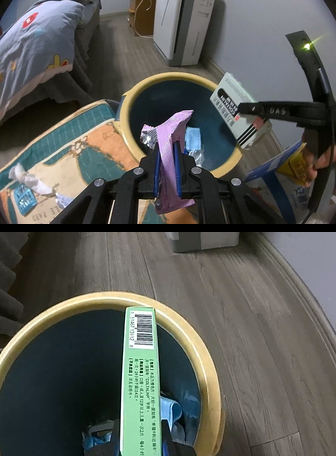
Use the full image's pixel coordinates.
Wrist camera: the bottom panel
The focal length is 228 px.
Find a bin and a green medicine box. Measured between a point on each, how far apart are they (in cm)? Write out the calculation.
Bin: pixel (26, 331), depth ≈ 25.4 cm
Green medicine box: pixel (140, 390), depth ≈ 10.9 cm
Offset across the image ≈ 15.5 cm
Depth offset = 25.4 - 10.9 = 14.5 cm
Straight-line distance = √(offset across the image² + depth offset²) = √(15.5² + 14.5²) = 21.2 cm
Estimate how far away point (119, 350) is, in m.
0.314
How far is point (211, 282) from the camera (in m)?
0.582
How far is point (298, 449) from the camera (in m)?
0.361
